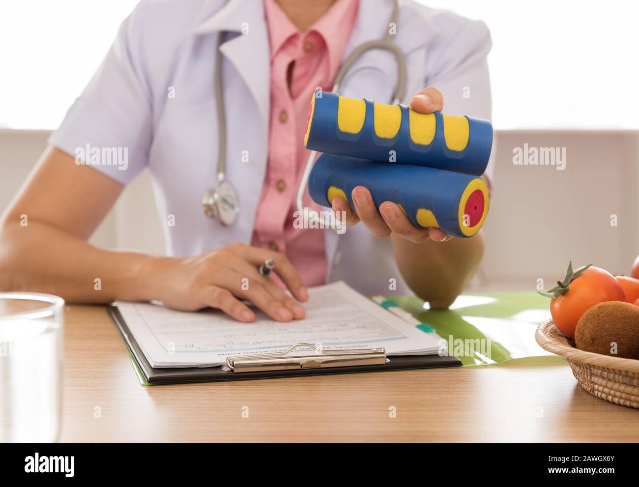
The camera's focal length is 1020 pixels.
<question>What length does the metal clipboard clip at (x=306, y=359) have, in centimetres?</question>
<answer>close to 11.7 centimetres</answer>
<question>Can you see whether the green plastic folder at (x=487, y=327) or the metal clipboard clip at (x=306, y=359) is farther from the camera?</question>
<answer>Looks like the green plastic folder.</answer>
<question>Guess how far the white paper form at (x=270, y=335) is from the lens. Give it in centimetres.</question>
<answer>I'd say 80.0 centimetres.</answer>
